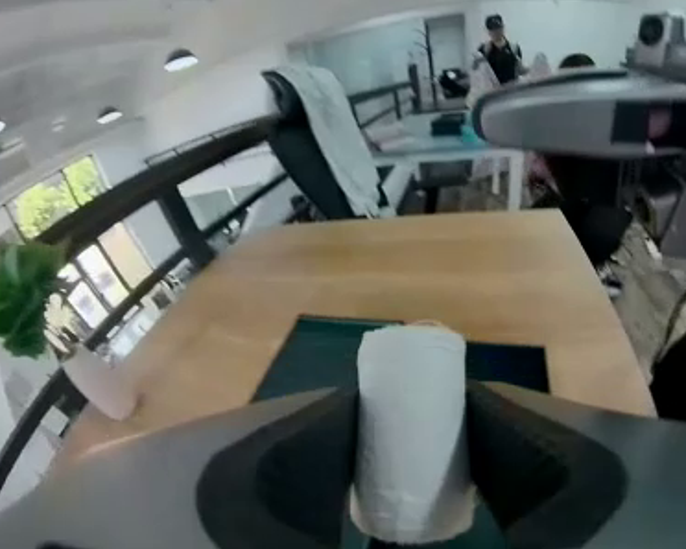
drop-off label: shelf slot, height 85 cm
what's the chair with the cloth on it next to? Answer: It's next to the far edge of the wooden table, by the dark railing.
How far into the scene is the roll near (x=410, y=424), counting from the camera? Report lengths in centimeters. Answer: 8.6 centimeters
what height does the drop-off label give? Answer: 85 cm
Estimate the camera's range to the surface at (x=185, y=397). Report lengths in centimeters. Answer: 39.0 centimeters
Estimate how far from the lens the surface at (x=565, y=297) is. Report lengths in centimeters. Answer: 30.1 centimeters
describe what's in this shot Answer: A gripper's view over a wooden table with a dark flat mat on it and a white roll in the jaws, in a bright room with a railing, a plant, a cloth-draped chair and people in the background.
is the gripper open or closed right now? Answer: It's closed around a white roll.
